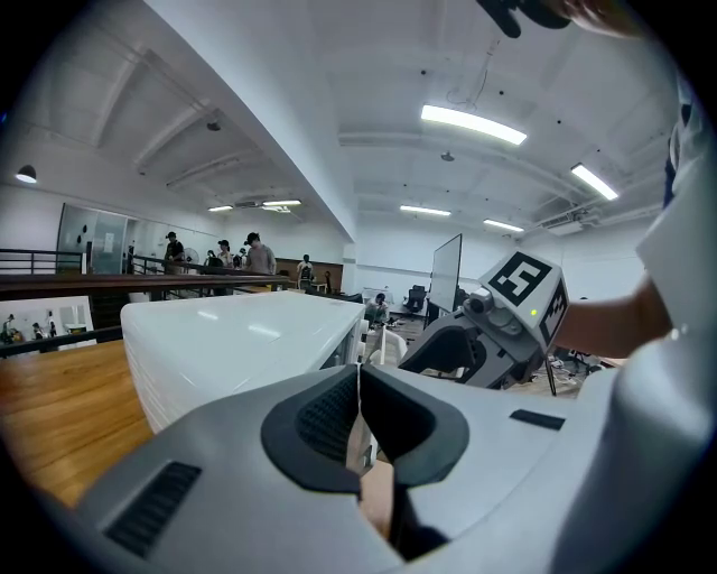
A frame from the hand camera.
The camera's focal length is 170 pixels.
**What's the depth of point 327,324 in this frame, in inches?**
9in.

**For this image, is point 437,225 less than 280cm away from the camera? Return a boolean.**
False

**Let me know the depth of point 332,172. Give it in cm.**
244cm.

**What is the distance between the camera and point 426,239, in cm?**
475cm.

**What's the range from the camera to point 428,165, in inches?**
111in.

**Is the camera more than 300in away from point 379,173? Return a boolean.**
False

